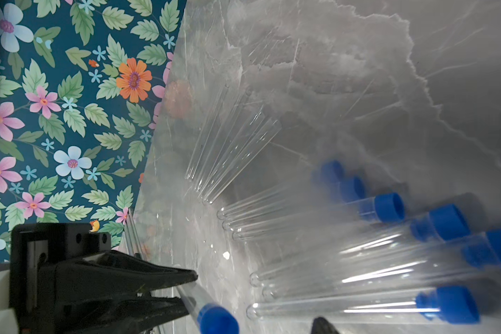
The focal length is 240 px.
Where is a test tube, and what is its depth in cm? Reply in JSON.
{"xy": [428, 304], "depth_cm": 11.3}
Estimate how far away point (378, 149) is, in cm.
15.5
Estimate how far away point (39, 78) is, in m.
0.57
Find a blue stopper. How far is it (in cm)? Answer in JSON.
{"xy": [451, 299], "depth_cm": 10.6}
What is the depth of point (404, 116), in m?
0.14
